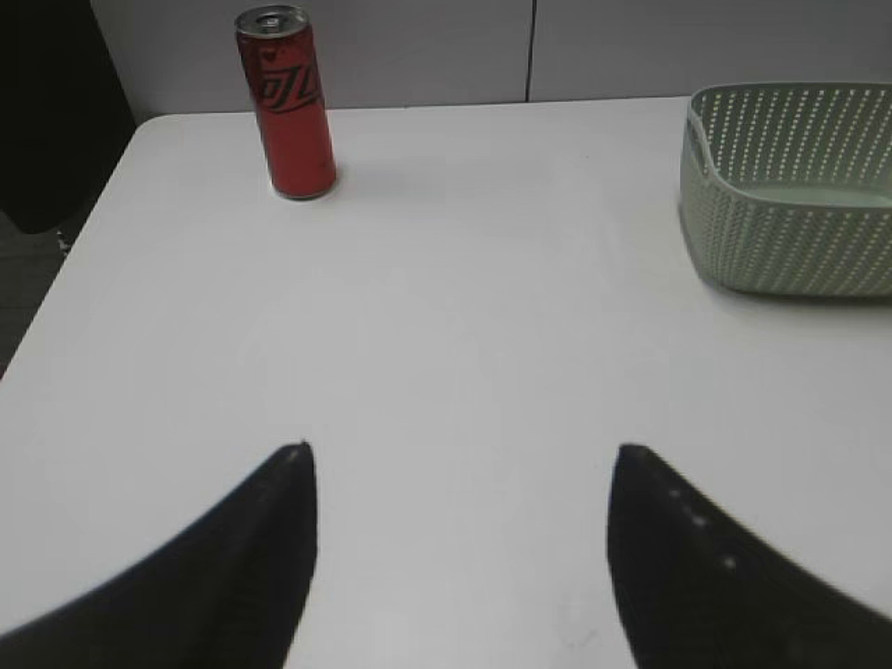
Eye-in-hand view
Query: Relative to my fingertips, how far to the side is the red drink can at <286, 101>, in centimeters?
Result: left: 11.7 cm
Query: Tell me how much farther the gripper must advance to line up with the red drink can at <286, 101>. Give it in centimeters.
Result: about 40.4 cm
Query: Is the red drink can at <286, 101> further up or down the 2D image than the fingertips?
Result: up
